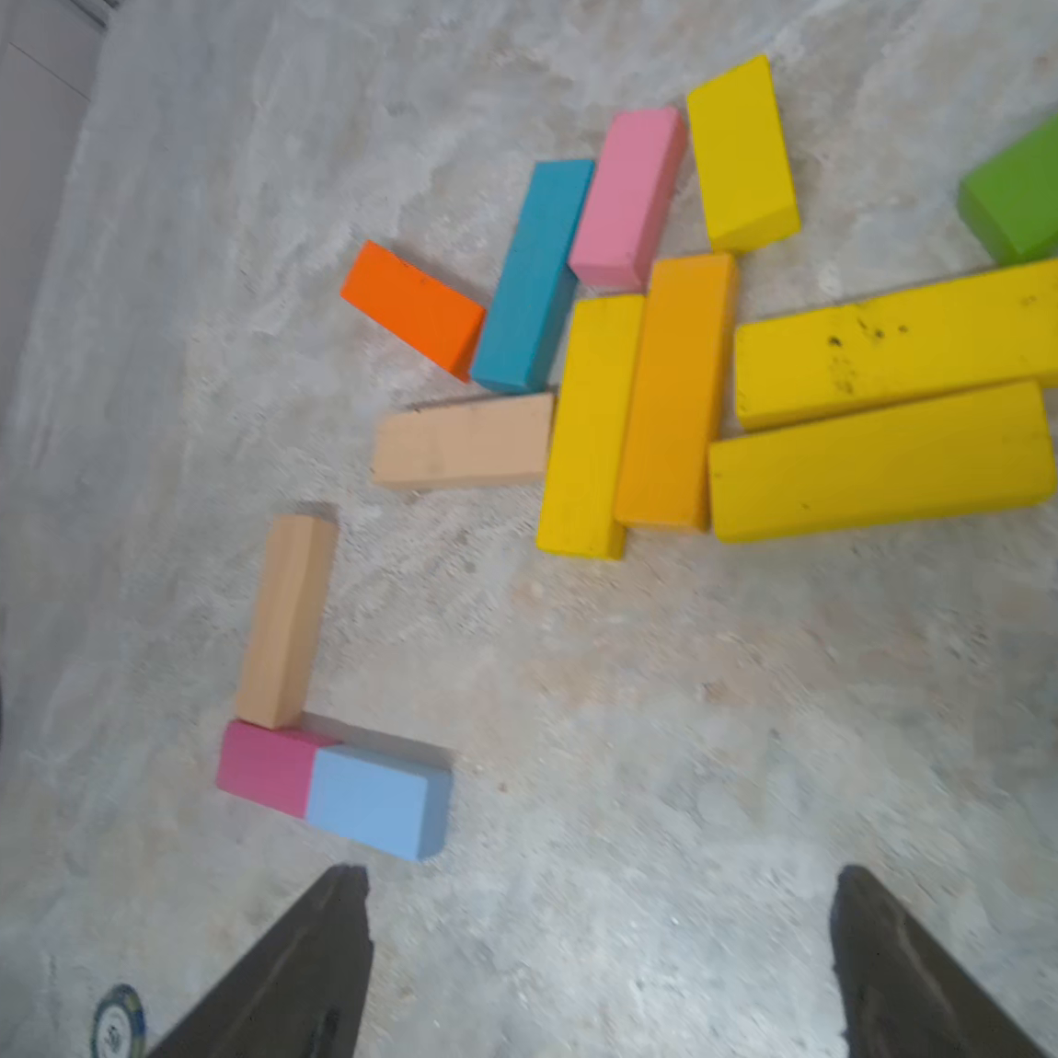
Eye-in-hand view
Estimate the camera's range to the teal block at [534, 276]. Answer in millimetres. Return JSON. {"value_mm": 253}
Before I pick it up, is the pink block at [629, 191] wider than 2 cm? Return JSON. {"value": true}
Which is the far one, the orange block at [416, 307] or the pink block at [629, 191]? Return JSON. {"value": "orange block"}
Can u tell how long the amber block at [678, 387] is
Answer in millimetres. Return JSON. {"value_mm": 92}
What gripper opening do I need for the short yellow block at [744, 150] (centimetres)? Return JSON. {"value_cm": 3.1}
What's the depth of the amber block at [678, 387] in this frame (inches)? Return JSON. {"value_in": 8.4}
